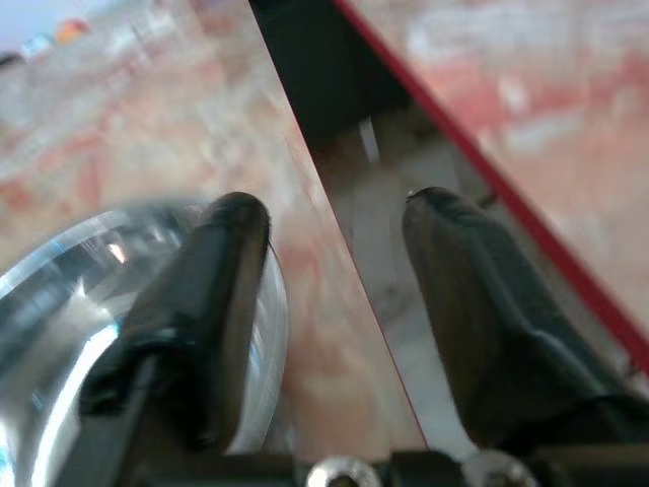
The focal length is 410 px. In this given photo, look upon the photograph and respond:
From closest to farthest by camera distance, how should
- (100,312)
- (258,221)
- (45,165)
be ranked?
(258,221) → (100,312) → (45,165)

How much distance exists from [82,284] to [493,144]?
0.201 meters

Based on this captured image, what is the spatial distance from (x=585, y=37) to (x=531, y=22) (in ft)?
0.113

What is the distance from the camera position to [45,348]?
180mm

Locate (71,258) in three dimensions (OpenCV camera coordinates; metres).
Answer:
(-0.115, 0.009, 0.186)

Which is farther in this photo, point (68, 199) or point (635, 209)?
point (68, 199)

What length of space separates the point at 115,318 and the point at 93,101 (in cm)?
34.3

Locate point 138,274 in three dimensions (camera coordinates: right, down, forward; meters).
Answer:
(-0.086, 0.017, 0.190)

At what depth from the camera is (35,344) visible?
18.0cm

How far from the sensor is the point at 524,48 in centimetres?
22.8

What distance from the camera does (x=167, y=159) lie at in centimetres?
29.9

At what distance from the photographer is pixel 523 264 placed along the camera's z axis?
6.6 centimetres

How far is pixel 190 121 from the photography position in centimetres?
32.8

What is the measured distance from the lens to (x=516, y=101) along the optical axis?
20.4 cm

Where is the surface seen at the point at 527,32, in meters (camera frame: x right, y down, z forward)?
(0.117, -0.119, 0.236)

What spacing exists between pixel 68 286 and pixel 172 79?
0.918 ft

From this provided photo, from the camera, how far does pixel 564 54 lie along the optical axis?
0.215m

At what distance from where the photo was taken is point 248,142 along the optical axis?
0.278 metres

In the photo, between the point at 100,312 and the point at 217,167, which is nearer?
the point at 100,312

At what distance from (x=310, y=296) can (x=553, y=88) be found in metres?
0.156

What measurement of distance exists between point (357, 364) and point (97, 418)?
10.2 cm

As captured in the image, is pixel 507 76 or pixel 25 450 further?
pixel 507 76

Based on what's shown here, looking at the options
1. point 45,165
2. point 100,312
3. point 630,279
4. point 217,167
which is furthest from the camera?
point 45,165
